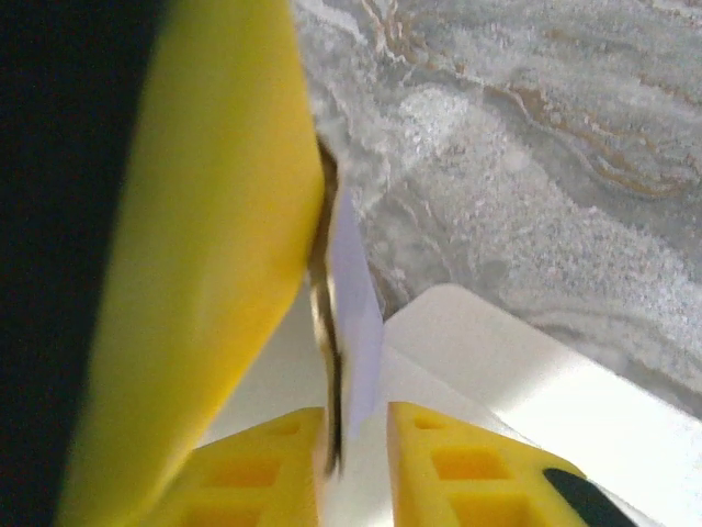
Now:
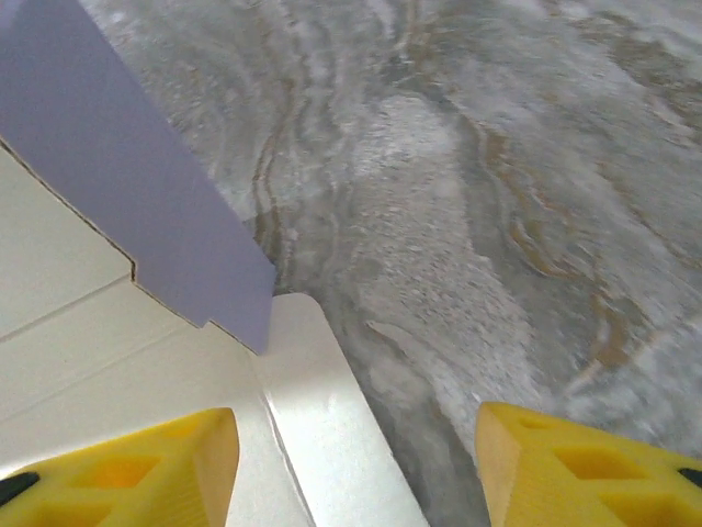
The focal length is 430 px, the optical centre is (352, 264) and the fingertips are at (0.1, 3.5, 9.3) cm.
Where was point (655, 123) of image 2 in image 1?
[661, 16]
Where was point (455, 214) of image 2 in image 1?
[540, 181]
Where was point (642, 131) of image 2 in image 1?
[656, 28]
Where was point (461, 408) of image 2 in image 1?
[662, 354]
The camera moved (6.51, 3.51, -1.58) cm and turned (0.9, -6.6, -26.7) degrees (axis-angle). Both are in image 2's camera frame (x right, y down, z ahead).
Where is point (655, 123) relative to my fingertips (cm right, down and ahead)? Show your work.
In image 1: (661, 16)
Lens distortion: small
Corrected for the turn = (661, 16) rotated by (-0.9, 6.6, 26.7) degrees = (829, 192)
Parallax in x = 829 - 655 = 174 px
Pixels from centre = 829 - 352 = 477 px
Depth = (focal length * move right - pixels from centre * move ahead) / parallax = (430 * 6.51 - 477 * (-1.58)) / 174 = (2799.3 - (-753.66)) / 174 = 3552.96 / 174 = 20.4 cm
Right of the camera ~ 14.6 cm
Down from the camera ~ -6.8 cm
Offset = (right, down, depth) - fingertips = (14.6, -6.8, 20.4) - (0.1, 3.5, 9.3) = (14.5, -10.3, 11.1) cm
Is that point where the fingertips would close? no
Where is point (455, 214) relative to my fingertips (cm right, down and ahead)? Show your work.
In image 1: (540, 181)
Lens distortion: small
Corrected for the turn = (540, 181) rotated by (-0.9, 6.6, 26.7) degrees = (618, 294)
Parallax in x = 618 - 455 = 163 px
Pixels from centre = 618 - 352 = 266 px
Depth = (focal length * move right - pixels from centre * move ahead) / parallax = (430 * 6.51 - 266 * (-1.58)) / 163 = (2799.3 - (-420.28)) / 163 = 3219.58 / 163 = 19.8 cm
Right of the camera = (x - centre x) * depth / focal length = (455 - 352) * 19.8 / 430 = 4.7 cm
Down from the camera = (y - centre y) * depth / focal length = (214 - 264) * 19.8 / 430 = -2.3 cm
Offset = (right, down, depth) - fingertips = (4.7, -2.3, 19.8) - (0.1, 3.5, 9.3) = (4.6, -5.8, 10.5) cm
Is that point where the fingertips would close? no
